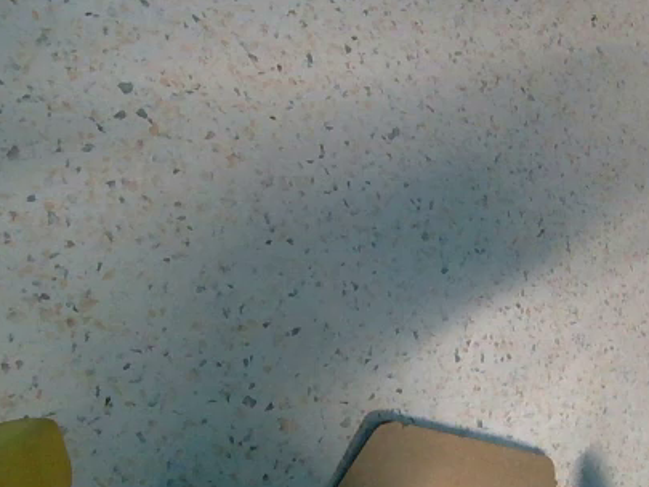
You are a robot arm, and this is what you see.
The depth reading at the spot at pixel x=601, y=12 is 14.4 inches.
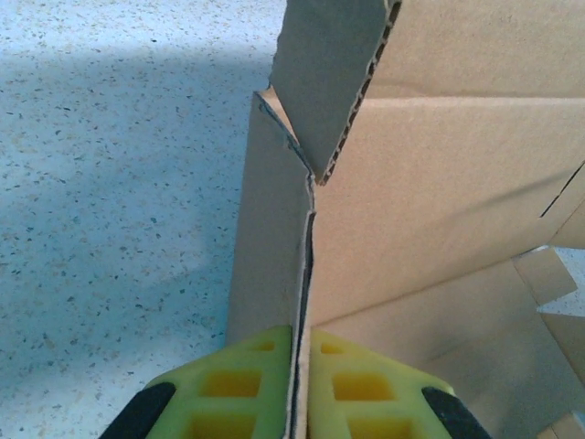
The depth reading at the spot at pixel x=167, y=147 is 10.5 inches.
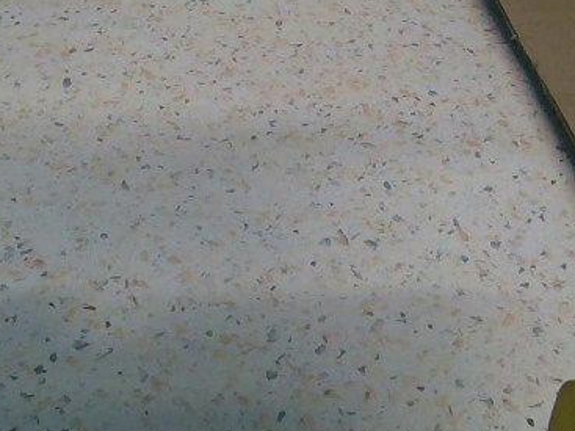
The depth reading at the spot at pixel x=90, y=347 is 6.5 inches.
